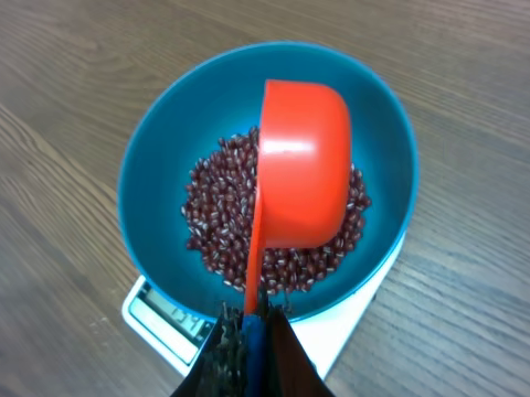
What direction, left or right, puts the gripper in line with the orange scoop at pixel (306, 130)?
right
How much farther forward along the gripper's pointing direction is the white scale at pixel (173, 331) than the fingertips?
12.4cm
Check: the light-blue bowl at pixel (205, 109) lies to the left of the end effector? True or false?
true
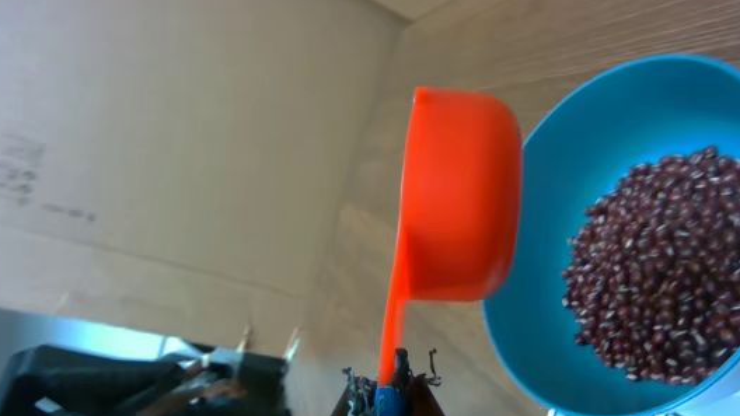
What direction, left or right, puts the gripper in line with the bowl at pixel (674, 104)?
right
How much farther forward along the gripper's pointing direction is the scoop at pixel (458, 208) than the fingertips?
3.0cm
Check: the scoop at pixel (458, 208) lies to the left of the end effector? True or false?
false
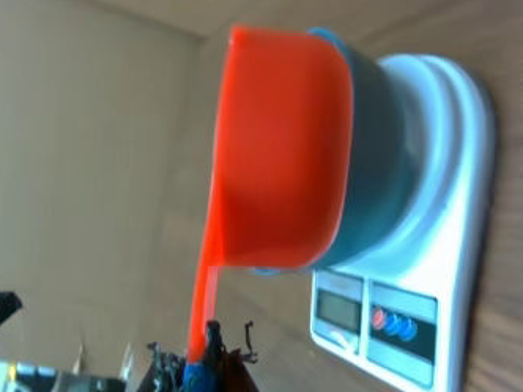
What direction, left or right, puts the gripper in line with the white scale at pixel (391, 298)?
right
How much farther forward along the gripper's pointing direction is the white scale than the fingertips?
20.4cm
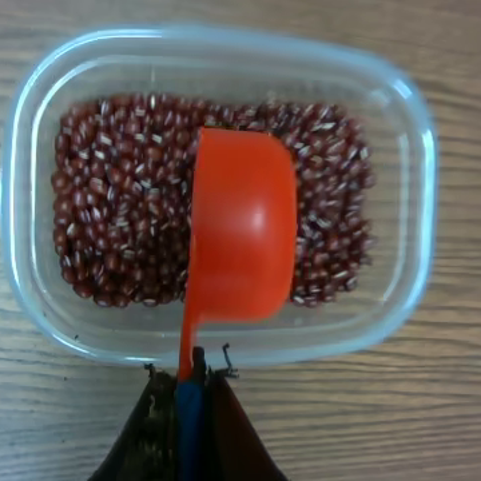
How much farther forward along the gripper's pointing direction is the bowl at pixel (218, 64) than the fingertips?
9.6cm
